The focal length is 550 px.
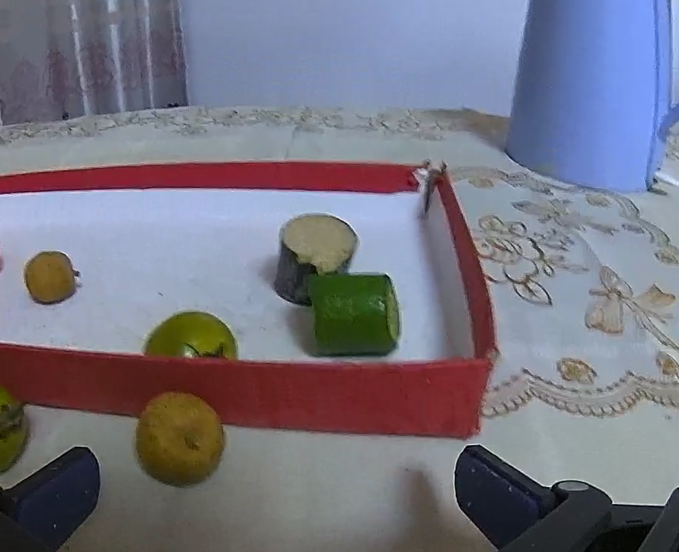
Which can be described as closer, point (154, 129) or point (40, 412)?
point (40, 412)

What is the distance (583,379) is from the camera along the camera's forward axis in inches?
8.63

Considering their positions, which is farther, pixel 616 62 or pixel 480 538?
pixel 616 62

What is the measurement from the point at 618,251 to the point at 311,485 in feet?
0.86

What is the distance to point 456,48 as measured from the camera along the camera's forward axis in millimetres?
1034

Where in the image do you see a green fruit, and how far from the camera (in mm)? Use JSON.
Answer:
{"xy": [191, 335], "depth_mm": 187}

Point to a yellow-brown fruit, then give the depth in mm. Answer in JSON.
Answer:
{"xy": [180, 438], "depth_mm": 158}

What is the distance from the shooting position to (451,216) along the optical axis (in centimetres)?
28.5

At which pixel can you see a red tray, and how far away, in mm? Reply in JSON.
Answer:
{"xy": [284, 393], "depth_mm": 177}

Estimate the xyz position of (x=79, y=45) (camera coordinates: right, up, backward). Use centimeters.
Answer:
(-56.2, 52.6, -107.4)

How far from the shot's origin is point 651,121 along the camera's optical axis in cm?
41.4

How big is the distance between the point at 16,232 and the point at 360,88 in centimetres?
93.9

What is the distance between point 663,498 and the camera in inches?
6.32

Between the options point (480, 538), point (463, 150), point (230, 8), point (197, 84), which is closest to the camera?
point (480, 538)

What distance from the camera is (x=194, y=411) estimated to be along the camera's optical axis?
164 millimetres

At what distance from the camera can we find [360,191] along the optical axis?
338 millimetres

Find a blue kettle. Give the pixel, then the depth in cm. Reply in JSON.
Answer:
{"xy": [605, 60], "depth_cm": 40.2}

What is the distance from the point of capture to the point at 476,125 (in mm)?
581

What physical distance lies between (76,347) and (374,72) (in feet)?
3.37

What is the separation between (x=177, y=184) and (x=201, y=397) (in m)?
0.20

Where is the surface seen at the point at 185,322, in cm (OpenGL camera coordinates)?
(-5.4, -1.6, -19.1)
